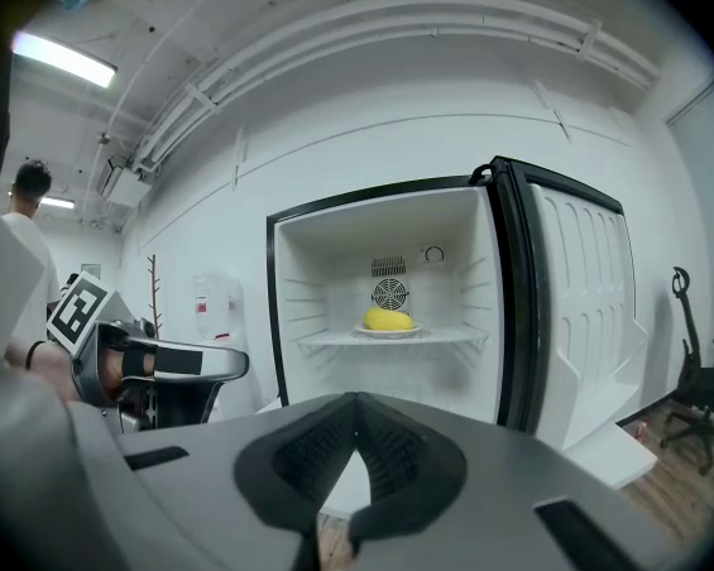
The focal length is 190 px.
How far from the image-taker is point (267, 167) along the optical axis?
123.6 centimetres

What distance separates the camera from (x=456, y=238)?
403 millimetres

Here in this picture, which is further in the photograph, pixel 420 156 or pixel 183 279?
pixel 183 279

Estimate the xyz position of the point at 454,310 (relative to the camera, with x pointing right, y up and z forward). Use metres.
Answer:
(0.242, -0.059, 0.442)

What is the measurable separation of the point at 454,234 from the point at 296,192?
3.550 ft

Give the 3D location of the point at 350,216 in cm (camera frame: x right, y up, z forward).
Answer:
(-1.1, 12.5, 33.8)

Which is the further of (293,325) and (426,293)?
(426,293)

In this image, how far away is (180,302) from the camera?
4.824 ft

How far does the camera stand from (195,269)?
55.52 inches

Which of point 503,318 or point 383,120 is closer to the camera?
point 503,318

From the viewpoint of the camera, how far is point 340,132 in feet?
3.561

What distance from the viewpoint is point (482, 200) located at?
0.255m

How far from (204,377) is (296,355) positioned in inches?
10.49

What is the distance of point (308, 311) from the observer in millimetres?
429

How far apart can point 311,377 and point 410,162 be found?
1.142m

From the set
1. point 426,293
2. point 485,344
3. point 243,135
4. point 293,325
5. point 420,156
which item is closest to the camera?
point 485,344

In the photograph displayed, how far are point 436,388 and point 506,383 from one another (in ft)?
0.811

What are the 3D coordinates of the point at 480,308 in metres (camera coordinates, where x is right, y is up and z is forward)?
(0.220, -0.039, 0.304)

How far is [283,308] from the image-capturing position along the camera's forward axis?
346 mm

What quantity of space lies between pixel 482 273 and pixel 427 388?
0.327 metres

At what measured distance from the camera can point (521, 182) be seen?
7.70 inches

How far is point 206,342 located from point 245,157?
58.23 inches

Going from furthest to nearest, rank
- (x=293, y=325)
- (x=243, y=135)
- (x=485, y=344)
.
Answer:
(x=243, y=135), (x=293, y=325), (x=485, y=344)
